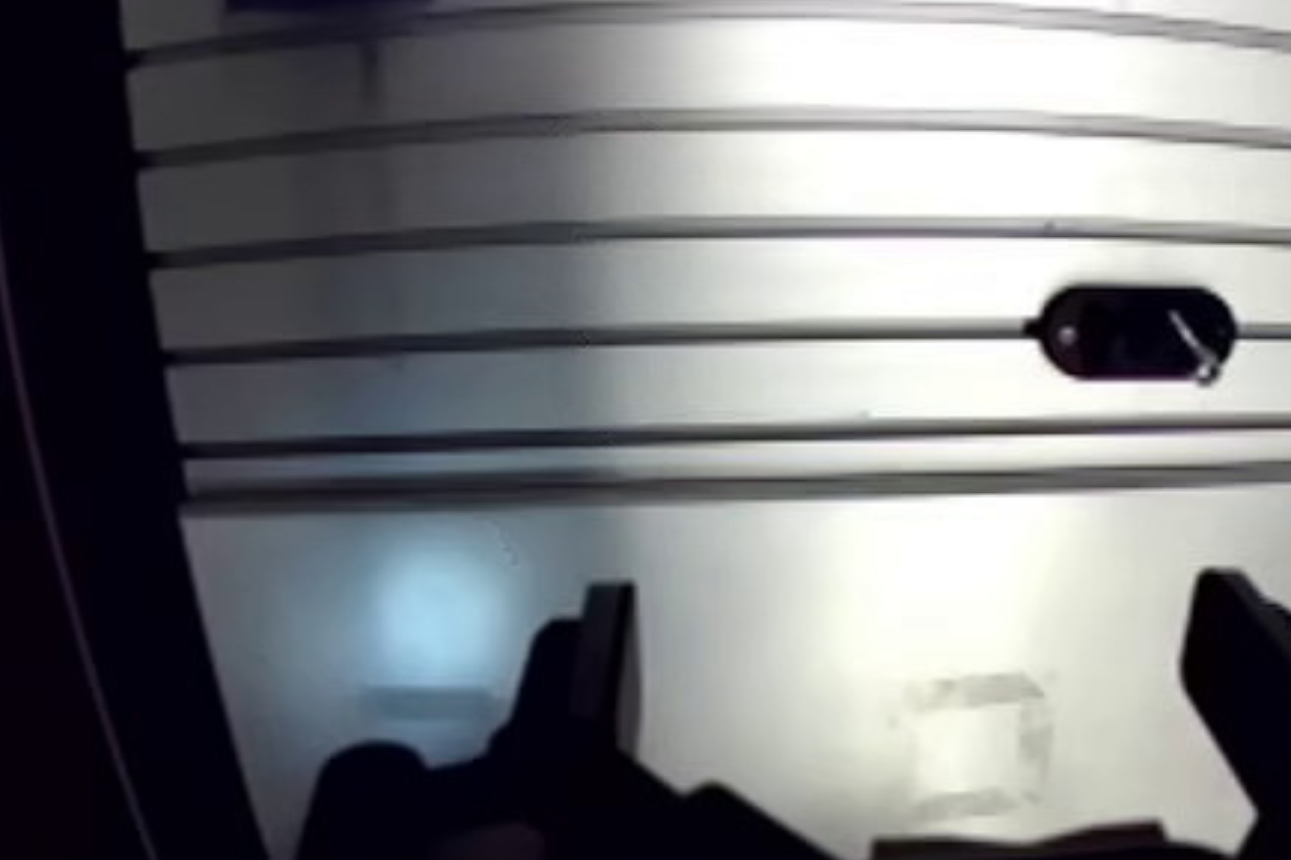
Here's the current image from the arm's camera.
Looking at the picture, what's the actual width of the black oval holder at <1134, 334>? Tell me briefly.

To grasp the black oval holder at <1134, 334>, the gripper must open about 4.6 cm.

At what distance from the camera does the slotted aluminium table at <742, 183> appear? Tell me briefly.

The distance from the camera to the slotted aluminium table at <742, 183> is 50.4 cm.

